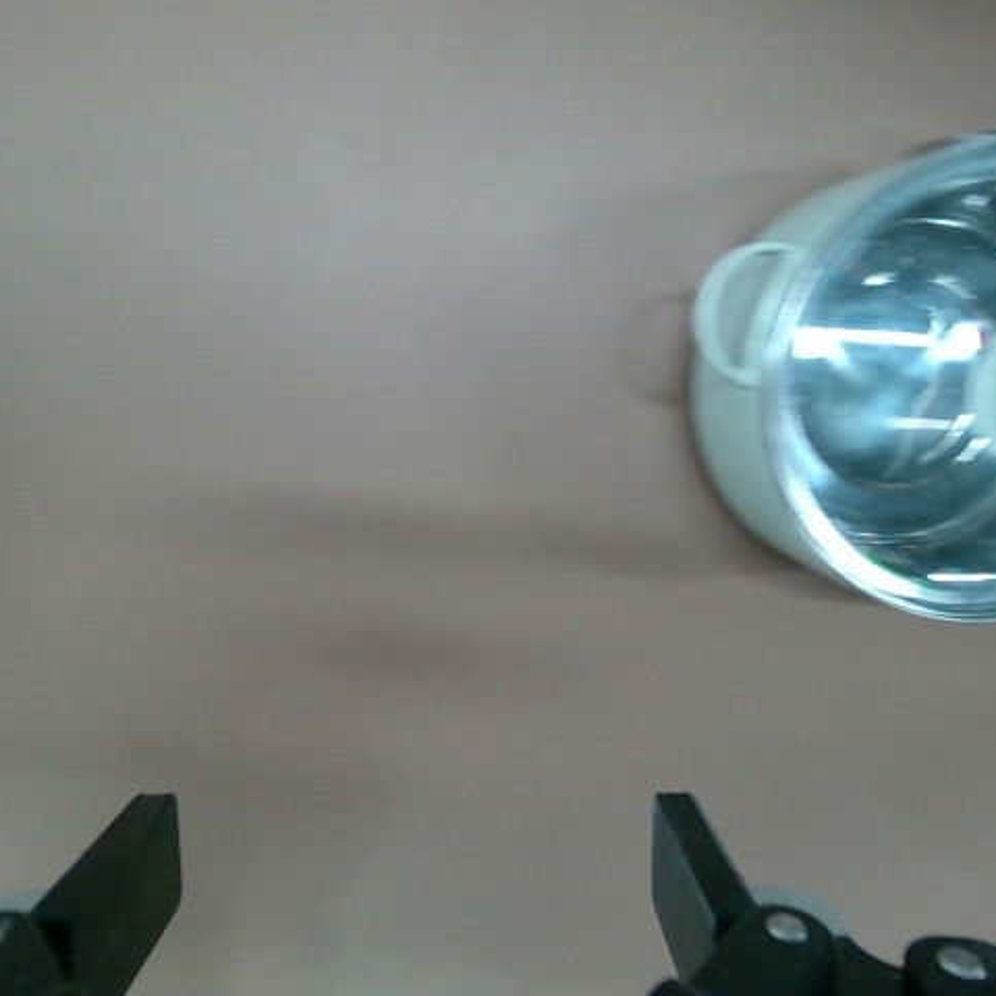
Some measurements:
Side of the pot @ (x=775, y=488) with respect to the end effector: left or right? Right.
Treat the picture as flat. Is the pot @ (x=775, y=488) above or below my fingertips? Above.
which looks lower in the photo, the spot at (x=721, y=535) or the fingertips The fingertips.
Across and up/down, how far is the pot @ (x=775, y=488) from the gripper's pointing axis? Right by 0.167 meters / up by 0.050 meters.
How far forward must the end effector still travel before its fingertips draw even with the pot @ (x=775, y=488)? Approximately 0.254 meters.
